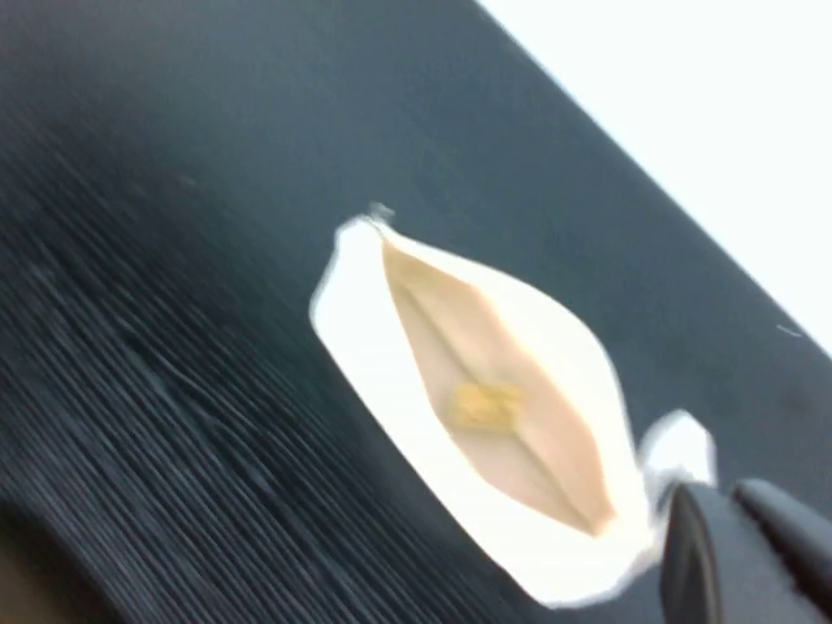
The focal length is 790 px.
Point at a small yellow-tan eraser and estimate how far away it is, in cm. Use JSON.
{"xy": [484, 406], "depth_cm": 43.5}
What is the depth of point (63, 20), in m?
0.474
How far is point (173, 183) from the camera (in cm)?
45.3
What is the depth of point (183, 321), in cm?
43.2
